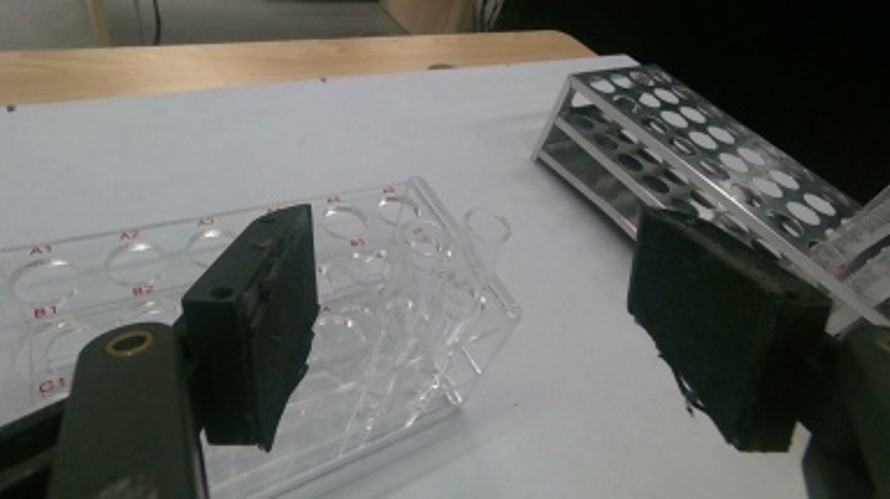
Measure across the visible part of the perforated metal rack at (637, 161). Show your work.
Physical span ≈ 20.8 cm
Edge pixels: (561, 94), (867, 304)
Span in the image = √((867 - 561)² + (304 - 94)²) = 371 px
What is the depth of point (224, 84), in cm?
39.7
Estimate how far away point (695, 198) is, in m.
0.32
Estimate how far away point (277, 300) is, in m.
0.08
